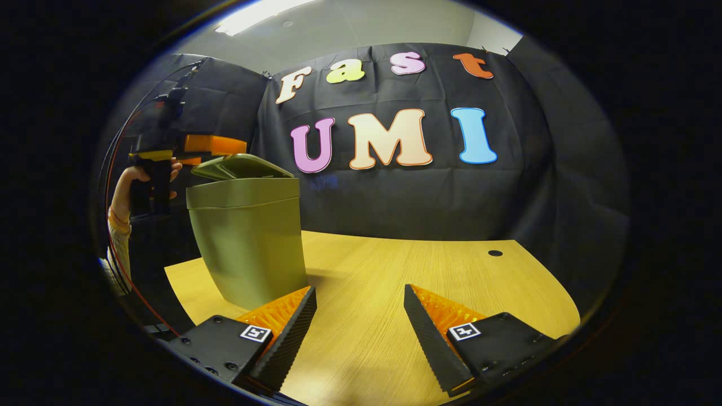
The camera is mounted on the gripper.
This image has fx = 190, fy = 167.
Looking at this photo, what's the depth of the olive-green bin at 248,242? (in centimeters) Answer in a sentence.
The camera sees the olive-green bin at 248,242 at a depth of 21.7cm.

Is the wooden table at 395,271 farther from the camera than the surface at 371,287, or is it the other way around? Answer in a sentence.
Between the wooden table at 395,271 and the surface at 371,287, the one lying at greater depth is the wooden table at 395,271.

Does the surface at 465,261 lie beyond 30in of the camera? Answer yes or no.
no

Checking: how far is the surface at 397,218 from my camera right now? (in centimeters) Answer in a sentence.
Along the camera's viewing axis, the surface at 397,218 is 81.9cm out.

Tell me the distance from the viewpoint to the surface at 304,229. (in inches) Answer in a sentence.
The surface at 304,229 lies at roughly 42.0in from the camera.

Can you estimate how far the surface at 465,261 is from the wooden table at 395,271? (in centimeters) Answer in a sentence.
From the wooden table at 395,271 to the surface at 465,261 it is 25.5cm.

